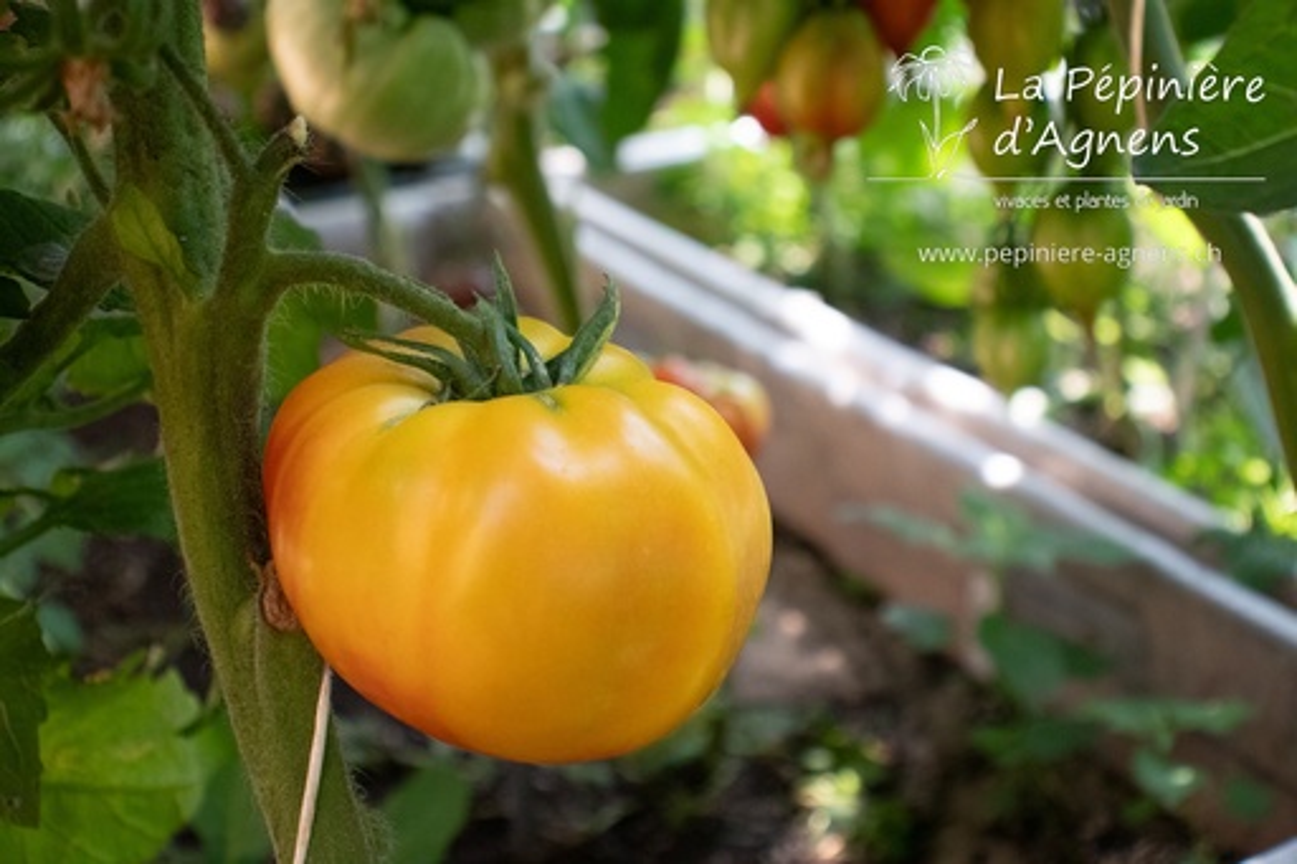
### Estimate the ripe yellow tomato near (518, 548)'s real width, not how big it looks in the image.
3.6 inches.

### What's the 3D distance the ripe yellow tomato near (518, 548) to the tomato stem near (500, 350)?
1.5 inches.

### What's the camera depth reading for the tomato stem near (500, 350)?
18.0 inches.

